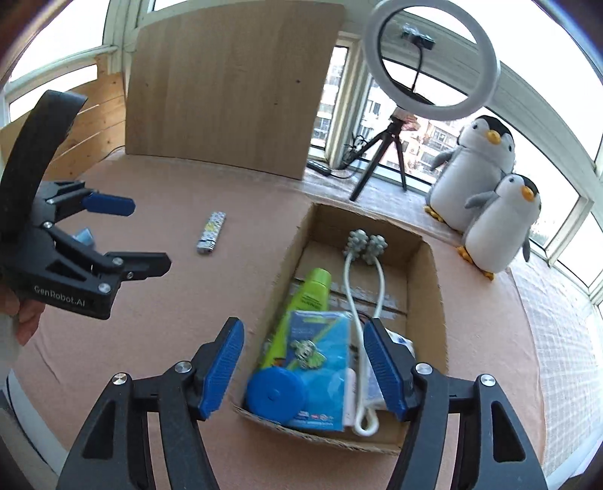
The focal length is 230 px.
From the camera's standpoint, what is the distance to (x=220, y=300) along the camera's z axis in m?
0.251

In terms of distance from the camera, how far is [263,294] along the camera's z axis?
0.266 metres

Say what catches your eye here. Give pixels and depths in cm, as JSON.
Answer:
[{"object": "white massage roller", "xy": [356, 242], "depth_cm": 28.8}, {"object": "cardboard box", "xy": [433, 271], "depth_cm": 25.3}, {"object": "small patterned tube", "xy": [212, 231], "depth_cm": 30.9}, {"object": "tripod", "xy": [394, 128], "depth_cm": 38.5}, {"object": "green tube", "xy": [313, 290], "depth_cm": 24.4}, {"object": "blue wipes pack", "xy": [317, 362], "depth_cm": 17.9}]

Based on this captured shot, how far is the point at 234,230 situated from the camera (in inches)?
13.05

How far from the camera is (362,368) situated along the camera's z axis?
193mm

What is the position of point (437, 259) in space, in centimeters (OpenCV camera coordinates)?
(24.2, -0.4, 36.8)

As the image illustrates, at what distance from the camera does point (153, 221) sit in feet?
1.044

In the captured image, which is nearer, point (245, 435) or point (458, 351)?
point (245, 435)

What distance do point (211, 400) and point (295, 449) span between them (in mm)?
153

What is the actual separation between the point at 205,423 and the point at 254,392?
67 mm

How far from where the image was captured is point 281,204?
39.4 centimetres

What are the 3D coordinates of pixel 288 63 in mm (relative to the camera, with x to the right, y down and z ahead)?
(-27, -378, 323)

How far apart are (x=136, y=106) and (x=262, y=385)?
0.690m

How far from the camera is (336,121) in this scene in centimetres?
46.4

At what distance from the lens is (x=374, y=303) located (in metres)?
0.277

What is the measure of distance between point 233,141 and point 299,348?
436 millimetres

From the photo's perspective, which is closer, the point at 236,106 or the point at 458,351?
the point at 458,351
